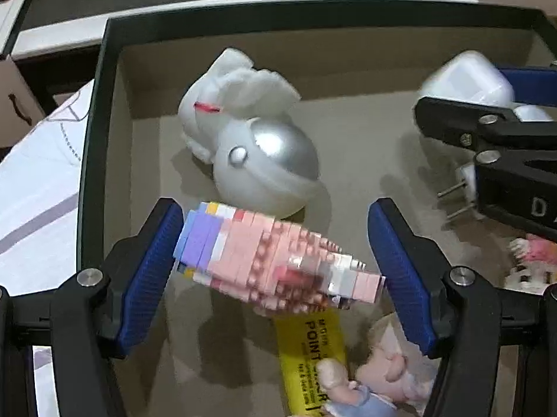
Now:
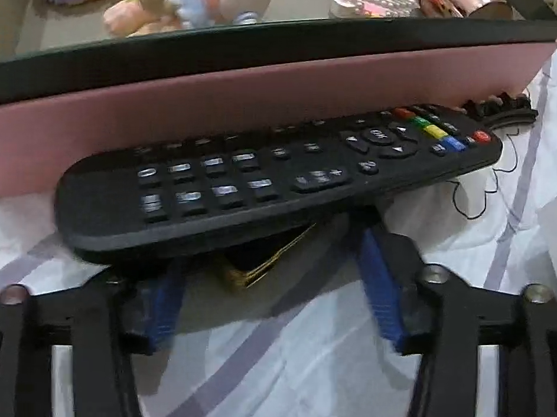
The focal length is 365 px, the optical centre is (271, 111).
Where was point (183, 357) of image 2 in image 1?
out of view
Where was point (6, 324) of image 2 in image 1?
on the gripper
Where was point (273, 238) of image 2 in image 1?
out of view
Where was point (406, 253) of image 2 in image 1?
on the gripper
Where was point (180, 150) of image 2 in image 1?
out of view
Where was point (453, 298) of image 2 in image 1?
on the gripper
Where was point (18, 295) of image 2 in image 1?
on the gripper
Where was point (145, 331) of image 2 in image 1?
on the gripper
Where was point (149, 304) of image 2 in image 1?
on the gripper
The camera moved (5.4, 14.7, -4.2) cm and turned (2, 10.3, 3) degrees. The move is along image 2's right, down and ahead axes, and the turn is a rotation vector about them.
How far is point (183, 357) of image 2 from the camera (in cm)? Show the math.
Match in image 1: out of view, so can't triangulate
Depth by eye ≈ 8.4 cm
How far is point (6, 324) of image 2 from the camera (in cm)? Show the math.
Match in image 1: it moves with the camera, so can't triangulate
Depth by eye ≈ 5.2 cm
